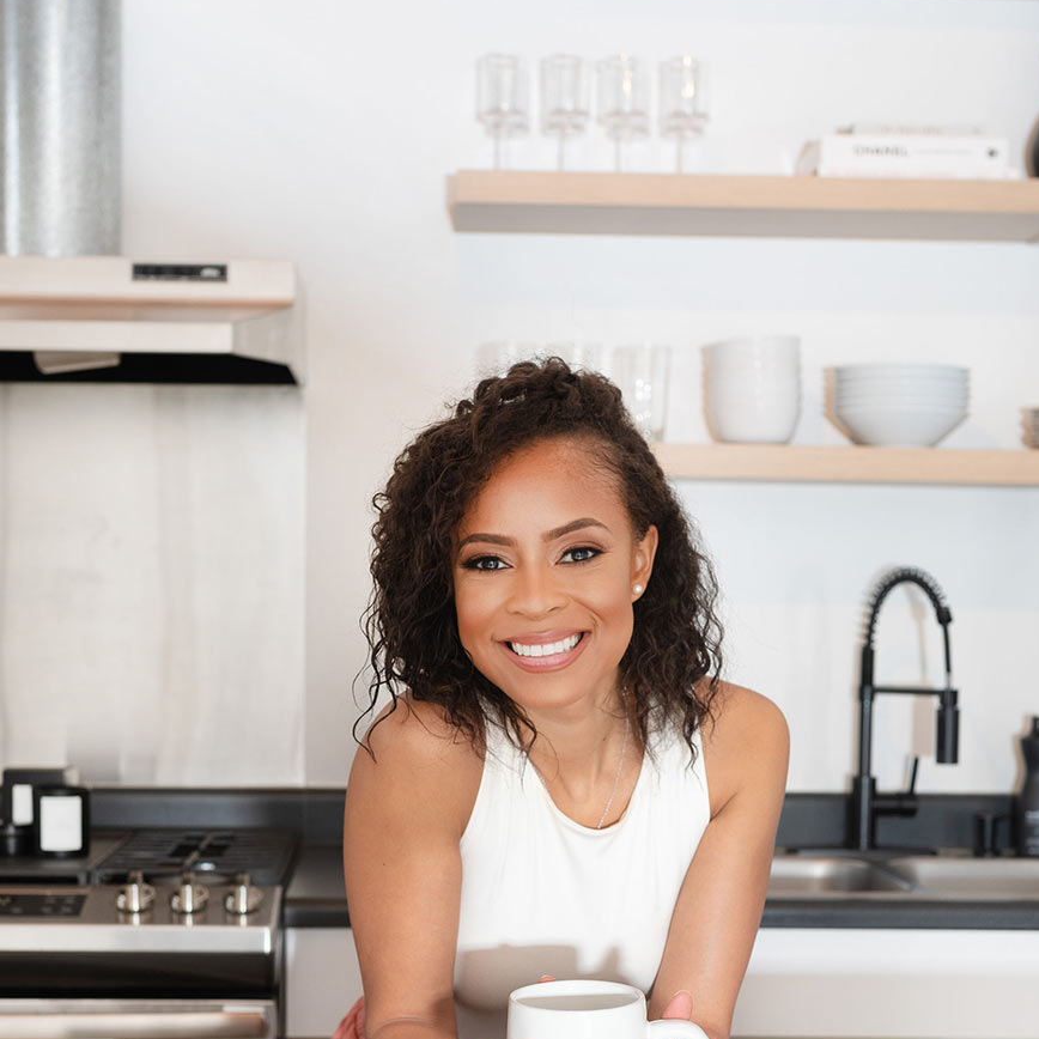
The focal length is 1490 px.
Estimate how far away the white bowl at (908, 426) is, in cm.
259.0
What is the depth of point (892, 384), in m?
2.572
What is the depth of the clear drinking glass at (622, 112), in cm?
259.4
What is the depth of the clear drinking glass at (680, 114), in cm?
260.4
